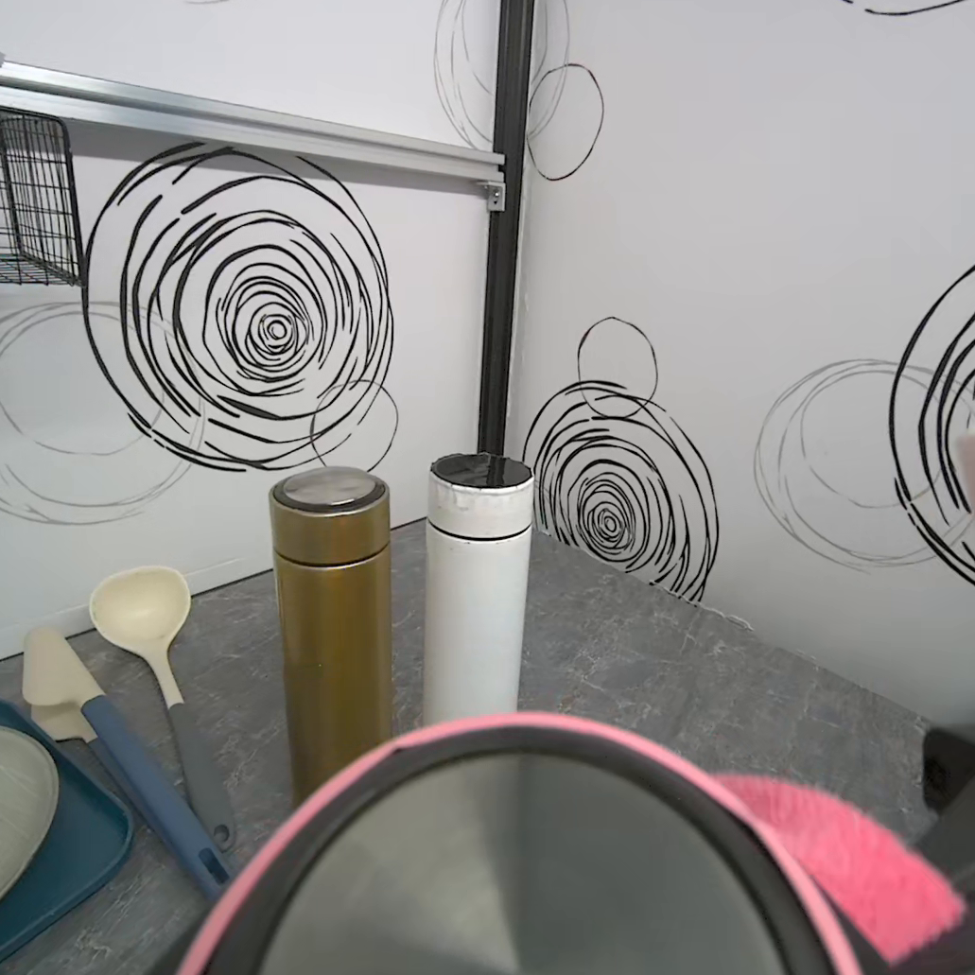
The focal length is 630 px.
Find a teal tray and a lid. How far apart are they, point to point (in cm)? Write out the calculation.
Teal tray: pixel (82, 853), depth ≈ 38.0 cm
Lid: pixel (329, 506), depth ≈ 32.6 cm
Offset in the image plane ≈ 25.6 cm
Depth offset = 38.0 - 32.6 = 5.4 cm
Distance = sqrt(offset in the image plane^2 + depth offset^2) = sqrt(25.6^2 + 5.4^2) = 26.2 cm
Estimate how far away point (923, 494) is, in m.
0.58
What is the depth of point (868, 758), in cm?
50.9
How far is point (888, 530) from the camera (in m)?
0.61
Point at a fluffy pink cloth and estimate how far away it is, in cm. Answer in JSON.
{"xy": [902, 904], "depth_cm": 10.4}
